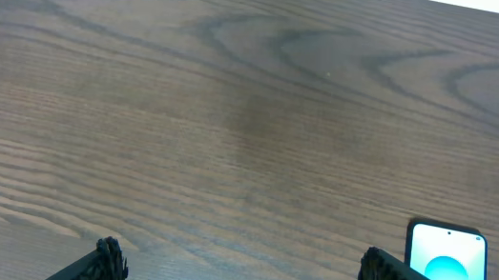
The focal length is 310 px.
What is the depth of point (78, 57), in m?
0.35
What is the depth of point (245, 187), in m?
0.32
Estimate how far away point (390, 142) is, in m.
0.33
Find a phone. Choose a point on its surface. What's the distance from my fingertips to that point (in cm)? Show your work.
Where the fingertips would meet: pixel (238, 267), depth ≈ 9.5 cm
Phone: pixel (446, 248), depth ≈ 30.0 cm
Ahead = object depth - fingertip depth = 30.0 - 9.5 = 20.5 cm
Right of the fingertips ≈ 20.1 cm
Down from the fingertips ≈ 5.5 cm
Distance = sqrt(ahead^2 + right^2 + down^2) = sqrt(20.5^2 + 20.1^2 + 5.5^2) = 29.2 cm
